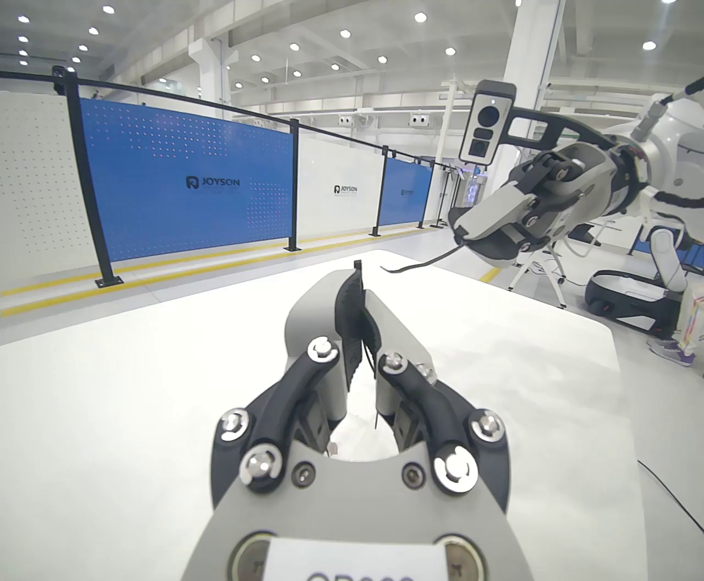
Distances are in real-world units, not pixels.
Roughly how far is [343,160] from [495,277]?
2092 mm

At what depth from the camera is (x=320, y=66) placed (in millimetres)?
4975

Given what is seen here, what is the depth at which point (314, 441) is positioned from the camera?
0.277 ft

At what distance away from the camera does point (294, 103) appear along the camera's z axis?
17.163ft

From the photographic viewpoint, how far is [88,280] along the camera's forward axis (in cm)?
171.8

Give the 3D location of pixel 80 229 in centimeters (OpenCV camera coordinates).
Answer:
(-169.8, -37.8, 151.3)

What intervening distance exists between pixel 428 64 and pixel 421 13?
41.51 inches

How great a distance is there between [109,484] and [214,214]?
7.498 feet

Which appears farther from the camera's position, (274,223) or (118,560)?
(274,223)

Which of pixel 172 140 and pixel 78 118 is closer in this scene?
pixel 78 118

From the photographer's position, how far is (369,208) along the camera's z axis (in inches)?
138.36

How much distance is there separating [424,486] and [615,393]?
0.42m

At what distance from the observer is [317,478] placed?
59mm

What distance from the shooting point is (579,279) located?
9.016 ft

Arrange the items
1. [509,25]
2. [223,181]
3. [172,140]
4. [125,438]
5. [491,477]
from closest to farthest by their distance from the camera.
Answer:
[491,477] < [125,438] < [172,140] < [223,181] < [509,25]

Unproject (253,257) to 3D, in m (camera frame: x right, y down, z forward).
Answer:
(-0.996, -0.333, 2.546)

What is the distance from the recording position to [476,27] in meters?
3.47

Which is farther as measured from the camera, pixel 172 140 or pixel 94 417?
pixel 172 140

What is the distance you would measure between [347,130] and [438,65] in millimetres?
1936

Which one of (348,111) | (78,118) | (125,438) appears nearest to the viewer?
(125,438)

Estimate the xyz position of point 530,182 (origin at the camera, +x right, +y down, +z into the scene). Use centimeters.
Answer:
(11.8, -7.4, 17.3)

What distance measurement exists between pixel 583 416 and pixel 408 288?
33.7 centimetres

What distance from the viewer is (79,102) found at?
1.26 metres
